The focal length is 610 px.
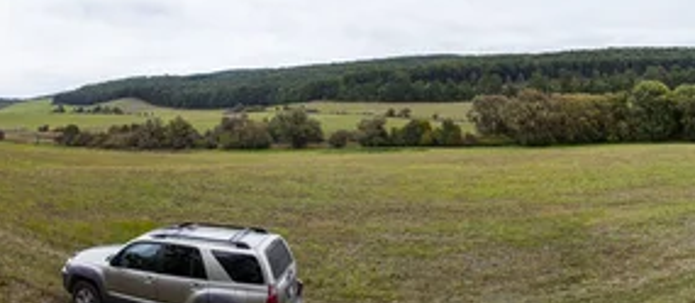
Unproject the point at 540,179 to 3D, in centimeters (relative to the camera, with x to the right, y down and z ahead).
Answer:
(1277, 193, 4153)

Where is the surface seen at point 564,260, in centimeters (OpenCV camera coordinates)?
(653, 332, 1881)

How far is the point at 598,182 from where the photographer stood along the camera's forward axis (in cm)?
3895

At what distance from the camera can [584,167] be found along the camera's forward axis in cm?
4875

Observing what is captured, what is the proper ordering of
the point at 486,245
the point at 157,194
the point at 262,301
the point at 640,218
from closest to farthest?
the point at 262,301
the point at 486,245
the point at 640,218
the point at 157,194

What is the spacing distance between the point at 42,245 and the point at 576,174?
3574 cm

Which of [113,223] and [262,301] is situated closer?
[262,301]

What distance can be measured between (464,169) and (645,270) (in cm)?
3454

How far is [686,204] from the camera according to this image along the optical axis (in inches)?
1130

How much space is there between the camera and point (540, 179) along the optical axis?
41.5 meters

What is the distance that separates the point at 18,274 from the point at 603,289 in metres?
14.2

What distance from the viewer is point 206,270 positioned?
10.5 metres

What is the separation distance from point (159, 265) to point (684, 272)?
13485 mm

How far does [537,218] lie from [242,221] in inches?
502

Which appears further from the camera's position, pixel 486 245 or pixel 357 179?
pixel 357 179

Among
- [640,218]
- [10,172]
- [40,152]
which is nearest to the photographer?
[640,218]

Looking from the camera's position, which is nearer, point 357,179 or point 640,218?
point 640,218

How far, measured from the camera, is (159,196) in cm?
3261

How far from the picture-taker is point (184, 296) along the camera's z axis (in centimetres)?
1056

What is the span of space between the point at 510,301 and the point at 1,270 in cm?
1228

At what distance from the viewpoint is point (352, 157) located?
240ft

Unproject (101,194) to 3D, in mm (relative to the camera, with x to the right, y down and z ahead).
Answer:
(-12998, 2269, 31439)

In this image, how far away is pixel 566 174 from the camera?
143 feet
